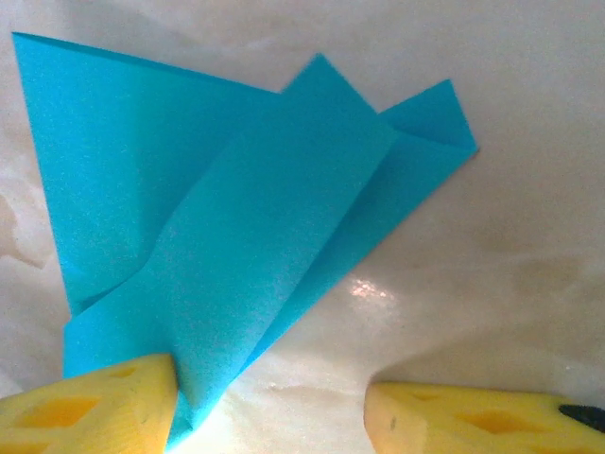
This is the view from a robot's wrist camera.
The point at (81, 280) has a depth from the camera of 10 cm.
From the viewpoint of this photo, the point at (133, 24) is 7 cm away.
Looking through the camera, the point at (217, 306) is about 8 cm away.
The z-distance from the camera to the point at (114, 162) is 8 cm.
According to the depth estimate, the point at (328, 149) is 6 cm from the camera.
